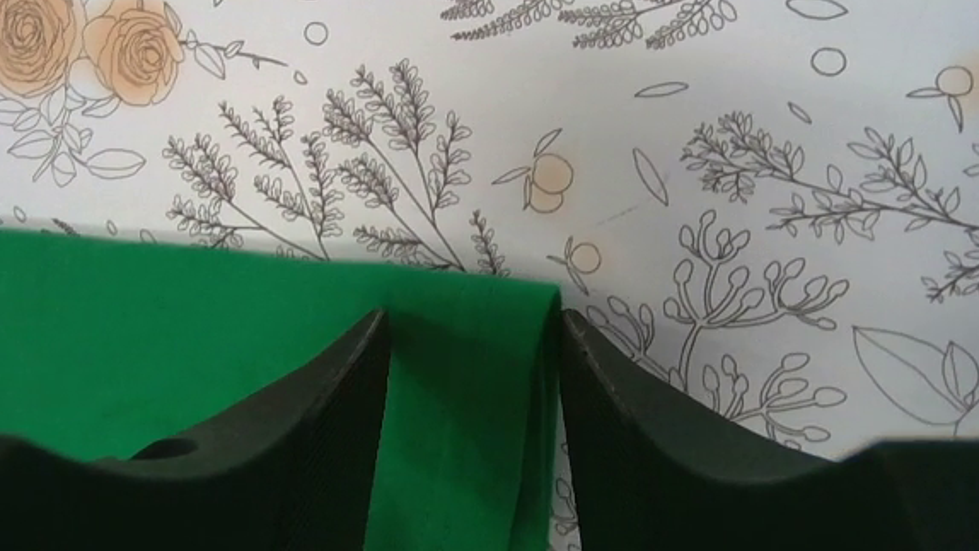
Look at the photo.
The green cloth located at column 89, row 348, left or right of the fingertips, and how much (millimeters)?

108mm to the left

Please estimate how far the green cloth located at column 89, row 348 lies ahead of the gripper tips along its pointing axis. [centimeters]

1.5cm

